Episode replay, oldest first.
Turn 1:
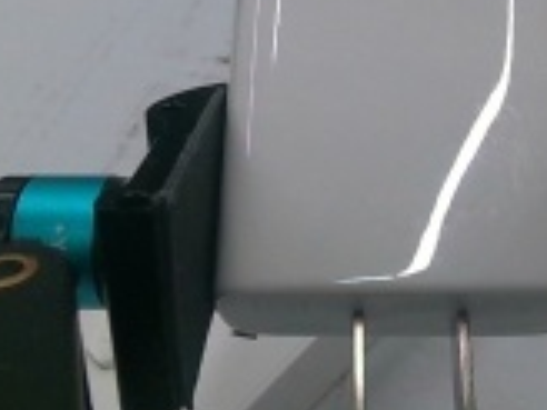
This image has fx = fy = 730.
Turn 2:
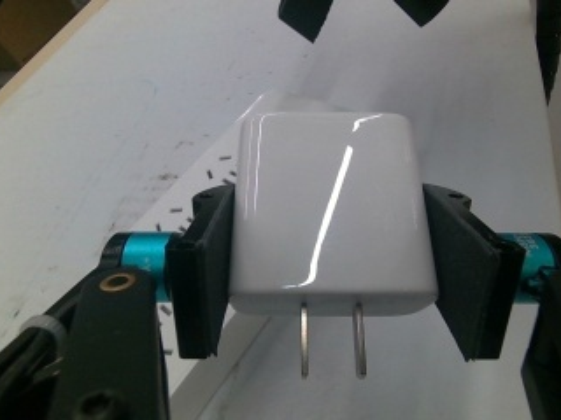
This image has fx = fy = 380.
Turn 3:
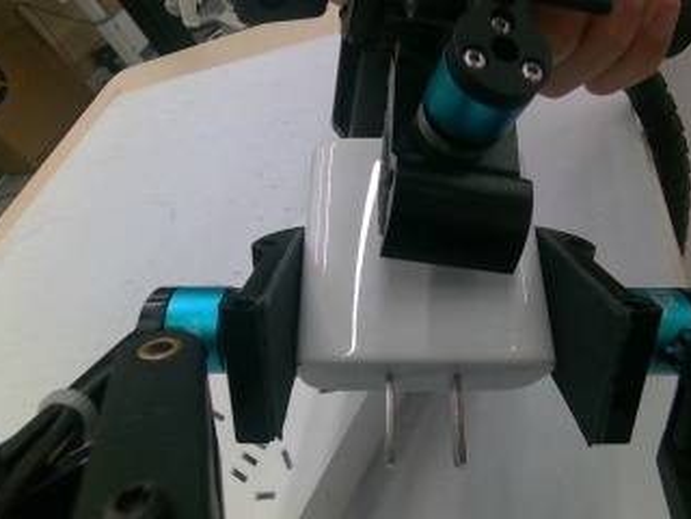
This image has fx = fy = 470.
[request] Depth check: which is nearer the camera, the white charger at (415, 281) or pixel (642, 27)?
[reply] the white charger at (415, 281)
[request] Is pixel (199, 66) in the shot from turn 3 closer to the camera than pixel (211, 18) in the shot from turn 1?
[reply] no
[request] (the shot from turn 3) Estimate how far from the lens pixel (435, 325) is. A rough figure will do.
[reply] about 83mm
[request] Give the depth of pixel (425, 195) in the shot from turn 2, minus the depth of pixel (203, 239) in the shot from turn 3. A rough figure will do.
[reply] -237mm
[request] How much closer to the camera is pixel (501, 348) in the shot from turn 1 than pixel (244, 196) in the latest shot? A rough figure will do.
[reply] 124mm
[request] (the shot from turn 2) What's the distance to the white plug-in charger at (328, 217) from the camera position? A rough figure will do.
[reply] about 79mm
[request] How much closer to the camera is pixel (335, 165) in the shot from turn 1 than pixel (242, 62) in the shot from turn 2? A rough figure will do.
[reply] 263mm
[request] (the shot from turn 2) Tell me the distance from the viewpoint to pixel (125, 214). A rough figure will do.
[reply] about 265mm
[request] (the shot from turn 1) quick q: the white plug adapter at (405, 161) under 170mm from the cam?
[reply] yes
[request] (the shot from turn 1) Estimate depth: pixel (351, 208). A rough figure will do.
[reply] about 77mm
